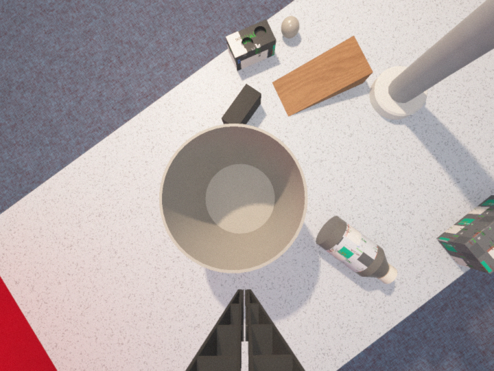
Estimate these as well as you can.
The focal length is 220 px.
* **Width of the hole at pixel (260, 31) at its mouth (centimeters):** 2.1
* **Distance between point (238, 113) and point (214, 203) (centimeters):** 15.9
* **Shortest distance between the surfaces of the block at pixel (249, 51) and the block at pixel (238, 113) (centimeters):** 4.9
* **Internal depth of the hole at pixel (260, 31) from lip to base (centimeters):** 0.7
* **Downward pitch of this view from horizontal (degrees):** 85
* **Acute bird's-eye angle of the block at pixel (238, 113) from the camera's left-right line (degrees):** 55
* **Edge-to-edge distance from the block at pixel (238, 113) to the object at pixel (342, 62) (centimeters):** 3.5
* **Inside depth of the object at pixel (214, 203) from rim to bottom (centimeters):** 13.1
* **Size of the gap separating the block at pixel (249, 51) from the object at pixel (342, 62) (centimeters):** 4.6
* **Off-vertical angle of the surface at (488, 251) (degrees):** 90
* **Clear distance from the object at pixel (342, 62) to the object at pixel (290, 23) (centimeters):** 5.5
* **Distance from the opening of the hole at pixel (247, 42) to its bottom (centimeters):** 0.7
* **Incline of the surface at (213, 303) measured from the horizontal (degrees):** 0
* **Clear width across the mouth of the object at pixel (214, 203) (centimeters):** 16.8
